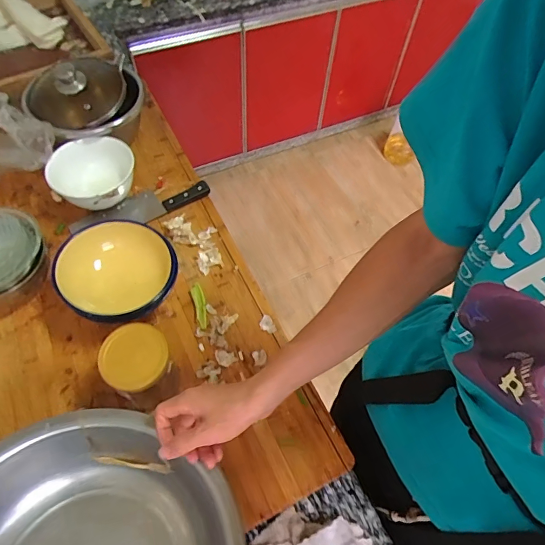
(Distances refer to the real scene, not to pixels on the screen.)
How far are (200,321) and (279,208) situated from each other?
1.147 meters

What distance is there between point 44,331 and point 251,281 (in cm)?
34.6

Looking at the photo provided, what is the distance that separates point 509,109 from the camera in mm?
250

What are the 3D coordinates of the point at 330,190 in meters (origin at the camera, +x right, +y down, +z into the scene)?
(0.253, -0.363, 1.784)

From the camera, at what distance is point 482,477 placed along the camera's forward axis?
1.290 ft

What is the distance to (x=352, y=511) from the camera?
56.3cm

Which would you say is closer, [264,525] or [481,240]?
[481,240]

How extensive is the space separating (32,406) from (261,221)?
1245mm

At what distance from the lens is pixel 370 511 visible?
0.566m

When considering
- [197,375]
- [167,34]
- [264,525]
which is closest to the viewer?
[264,525]

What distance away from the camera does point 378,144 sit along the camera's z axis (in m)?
1.940

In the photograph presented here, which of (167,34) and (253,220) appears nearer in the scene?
(167,34)

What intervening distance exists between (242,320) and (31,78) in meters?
0.657

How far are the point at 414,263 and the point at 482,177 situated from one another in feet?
0.368

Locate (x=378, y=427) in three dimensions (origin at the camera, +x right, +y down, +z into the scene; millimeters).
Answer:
(138, 204, 535)

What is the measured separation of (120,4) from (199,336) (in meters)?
1.050

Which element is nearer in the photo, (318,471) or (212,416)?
(212,416)

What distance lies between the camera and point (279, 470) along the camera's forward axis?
0.569 meters

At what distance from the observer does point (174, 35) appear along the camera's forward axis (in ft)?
4.027

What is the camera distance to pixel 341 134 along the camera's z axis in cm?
190.9

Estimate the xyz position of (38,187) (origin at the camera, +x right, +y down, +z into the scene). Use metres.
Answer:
(-0.458, -0.166, 0.792)

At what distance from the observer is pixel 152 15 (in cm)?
112.3

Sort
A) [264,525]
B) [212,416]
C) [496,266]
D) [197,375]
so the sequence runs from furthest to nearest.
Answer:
[197,375] → [264,525] → [212,416] → [496,266]
